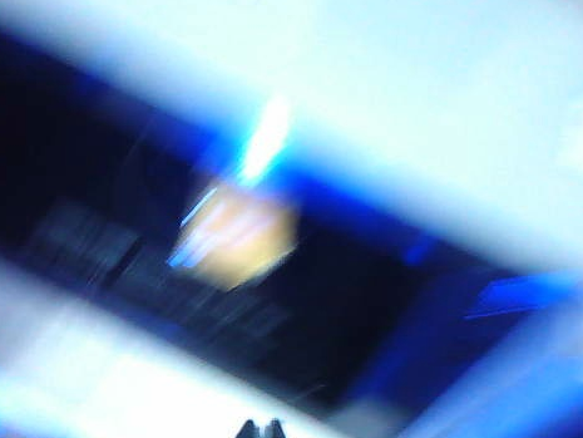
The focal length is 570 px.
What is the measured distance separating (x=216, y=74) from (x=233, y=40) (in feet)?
0.07

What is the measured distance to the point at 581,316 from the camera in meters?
0.20

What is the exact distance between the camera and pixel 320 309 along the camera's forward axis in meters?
0.42

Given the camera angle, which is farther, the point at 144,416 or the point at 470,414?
the point at 144,416

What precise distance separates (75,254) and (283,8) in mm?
246

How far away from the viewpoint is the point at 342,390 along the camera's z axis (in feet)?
1.23

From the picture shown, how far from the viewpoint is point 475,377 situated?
268 millimetres

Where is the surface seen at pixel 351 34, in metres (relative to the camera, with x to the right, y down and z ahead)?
(0.026, -0.079, 0.242)

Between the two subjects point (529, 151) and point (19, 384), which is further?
point (19, 384)

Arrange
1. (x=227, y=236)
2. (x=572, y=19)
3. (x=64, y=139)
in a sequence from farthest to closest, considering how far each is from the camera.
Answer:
(x=64, y=139) → (x=227, y=236) → (x=572, y=19)

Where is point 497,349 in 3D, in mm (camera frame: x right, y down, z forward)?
(90, 57, 250)

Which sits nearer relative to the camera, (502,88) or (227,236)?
(502,88)

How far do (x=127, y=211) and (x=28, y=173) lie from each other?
0.08 metres

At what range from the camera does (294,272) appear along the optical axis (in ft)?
1.41

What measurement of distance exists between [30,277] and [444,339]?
0.29m

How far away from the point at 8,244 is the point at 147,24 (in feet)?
0.80

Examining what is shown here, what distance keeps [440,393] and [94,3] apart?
0.800 feet

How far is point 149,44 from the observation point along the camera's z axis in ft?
0.70

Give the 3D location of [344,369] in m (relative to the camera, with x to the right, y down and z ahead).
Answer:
(0.036, 0.102, 0.390)

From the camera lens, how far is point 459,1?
0.903ft

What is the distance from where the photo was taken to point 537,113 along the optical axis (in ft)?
0.80

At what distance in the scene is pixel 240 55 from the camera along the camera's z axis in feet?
0.72

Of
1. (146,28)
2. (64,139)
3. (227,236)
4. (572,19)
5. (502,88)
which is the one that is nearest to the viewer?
(146,28)
